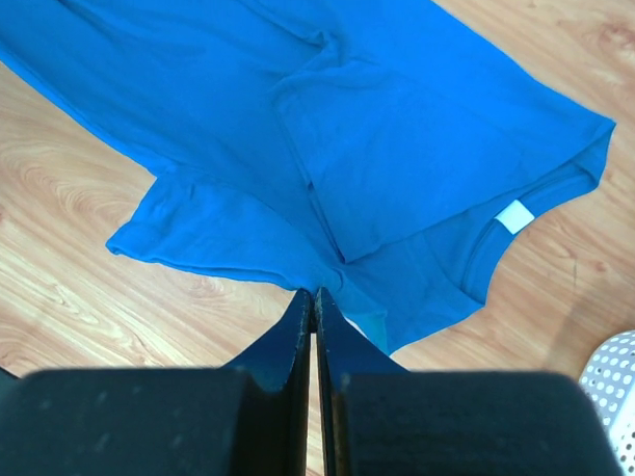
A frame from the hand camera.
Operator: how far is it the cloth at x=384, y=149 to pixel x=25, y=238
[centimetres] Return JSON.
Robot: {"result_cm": 33.2}
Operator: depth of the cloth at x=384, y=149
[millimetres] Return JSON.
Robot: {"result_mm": 354}
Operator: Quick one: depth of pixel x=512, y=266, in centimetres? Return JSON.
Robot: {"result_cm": 36.4}
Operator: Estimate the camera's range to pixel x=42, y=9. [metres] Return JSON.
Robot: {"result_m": 0.341}
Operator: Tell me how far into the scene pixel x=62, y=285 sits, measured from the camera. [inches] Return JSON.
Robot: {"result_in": 14.2}
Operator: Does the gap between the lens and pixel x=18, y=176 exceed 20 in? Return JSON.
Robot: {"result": false}
